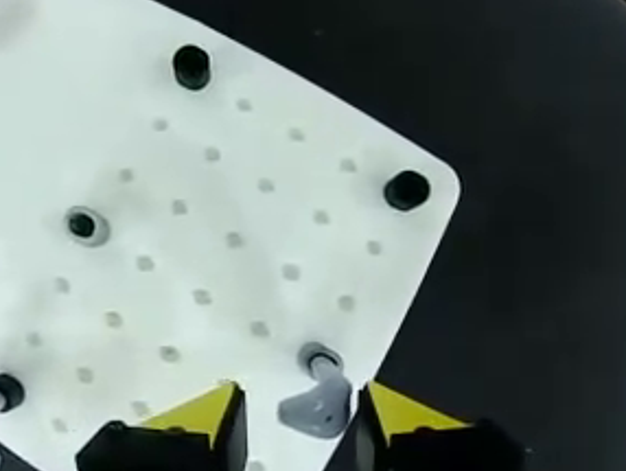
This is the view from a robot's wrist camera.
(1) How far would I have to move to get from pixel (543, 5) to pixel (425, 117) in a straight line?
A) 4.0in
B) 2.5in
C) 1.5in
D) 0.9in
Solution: A) 4.0in
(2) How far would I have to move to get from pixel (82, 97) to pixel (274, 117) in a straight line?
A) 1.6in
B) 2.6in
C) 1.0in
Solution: B) 2.6in
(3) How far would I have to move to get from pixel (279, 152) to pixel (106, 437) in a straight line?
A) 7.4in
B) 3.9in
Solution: B) 3.9in
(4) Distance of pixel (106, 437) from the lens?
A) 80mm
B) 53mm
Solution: A) 80mm
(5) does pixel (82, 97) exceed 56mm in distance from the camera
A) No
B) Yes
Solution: B) Yes
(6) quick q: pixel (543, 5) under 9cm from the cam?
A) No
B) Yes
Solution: A) No
